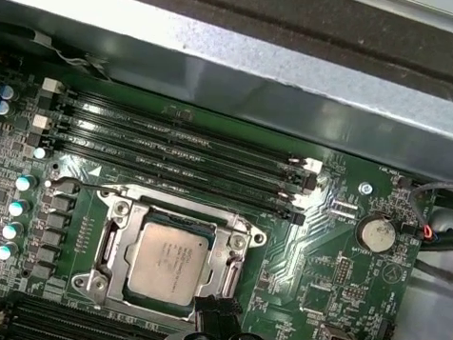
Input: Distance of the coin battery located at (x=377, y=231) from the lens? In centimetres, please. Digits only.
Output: 22.0
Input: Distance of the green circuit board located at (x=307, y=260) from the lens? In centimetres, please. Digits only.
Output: 22.7
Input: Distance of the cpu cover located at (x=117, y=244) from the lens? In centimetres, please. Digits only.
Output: 21.6
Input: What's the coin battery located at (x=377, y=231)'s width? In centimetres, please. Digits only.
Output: 2.3
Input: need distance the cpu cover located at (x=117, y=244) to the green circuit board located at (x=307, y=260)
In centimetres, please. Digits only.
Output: 11.4
